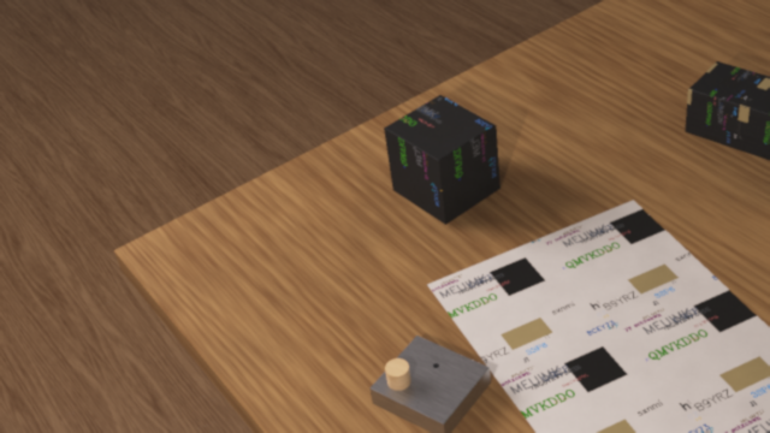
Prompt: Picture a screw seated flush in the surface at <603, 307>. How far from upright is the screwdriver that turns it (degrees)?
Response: 0

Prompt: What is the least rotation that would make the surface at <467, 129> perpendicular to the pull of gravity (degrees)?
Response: 0

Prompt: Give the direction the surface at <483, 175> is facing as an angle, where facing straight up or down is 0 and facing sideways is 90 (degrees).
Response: 90

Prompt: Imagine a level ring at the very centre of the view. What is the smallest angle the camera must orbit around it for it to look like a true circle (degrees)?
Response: 50

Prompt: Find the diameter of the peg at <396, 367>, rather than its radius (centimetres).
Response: 1.8

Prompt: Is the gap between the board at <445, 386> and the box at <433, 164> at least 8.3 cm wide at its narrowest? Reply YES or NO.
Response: YES

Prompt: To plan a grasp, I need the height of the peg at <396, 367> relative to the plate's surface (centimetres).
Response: 1.6

